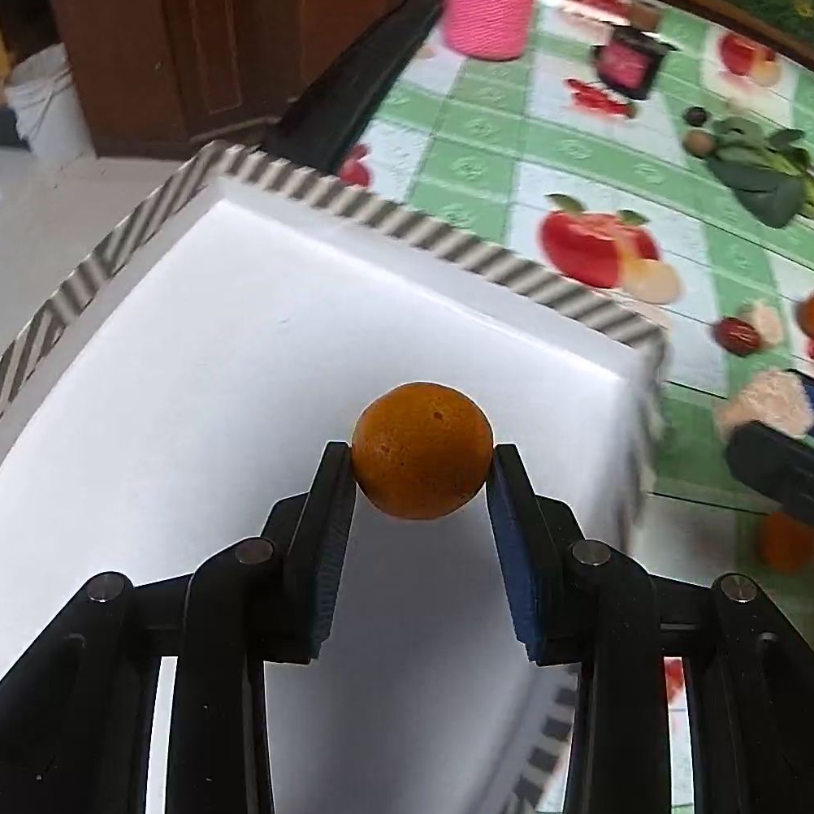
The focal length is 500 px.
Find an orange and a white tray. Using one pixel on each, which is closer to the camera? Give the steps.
Orange: at (422, 446), depth ≈ 10.5 cm
White tray: at (237, 343), depth ≈ 19.6 cm
Compare the depths: 10.5 < 19.6
Closer: orange
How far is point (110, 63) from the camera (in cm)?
107.1
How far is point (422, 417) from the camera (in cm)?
10.8
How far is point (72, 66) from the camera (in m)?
1.066
